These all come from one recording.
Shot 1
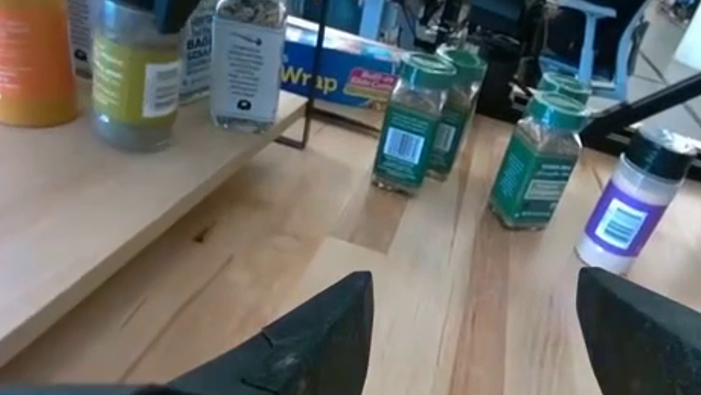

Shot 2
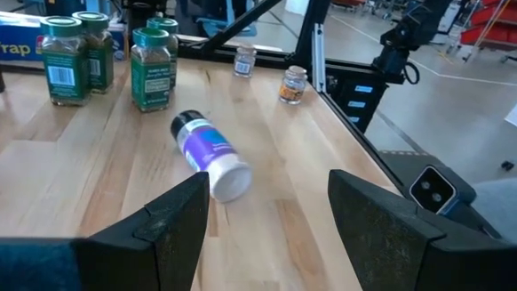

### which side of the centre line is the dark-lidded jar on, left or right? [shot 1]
right

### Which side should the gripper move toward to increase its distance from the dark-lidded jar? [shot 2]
right

